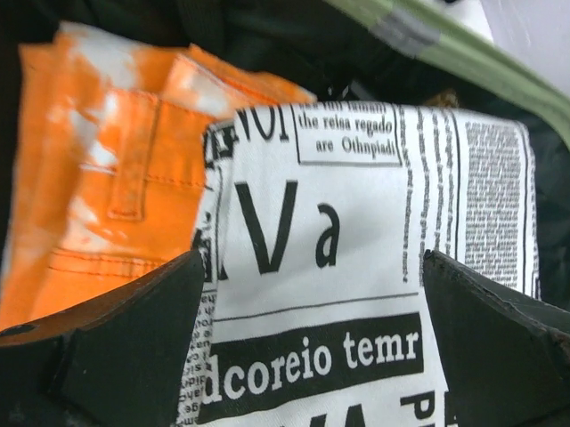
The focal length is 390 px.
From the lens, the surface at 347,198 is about 7.5 in away.
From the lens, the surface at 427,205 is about 7.9 in away.
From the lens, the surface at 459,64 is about 8.3 in away.
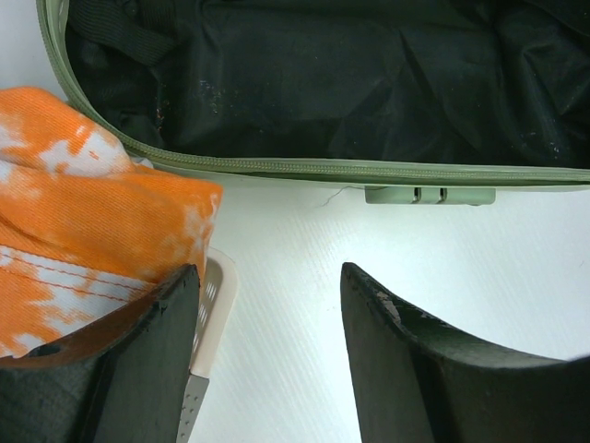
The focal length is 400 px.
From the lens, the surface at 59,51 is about 6.8 in away.
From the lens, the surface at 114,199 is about 5.4 in away.
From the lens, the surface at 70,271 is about 5.1 in away.
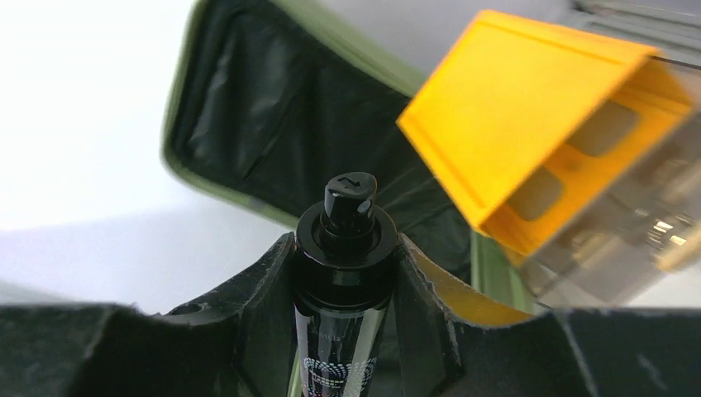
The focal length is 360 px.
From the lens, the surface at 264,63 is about 19.1 in away.
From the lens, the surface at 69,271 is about 33.0 in away.
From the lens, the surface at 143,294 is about 35.7 in away.
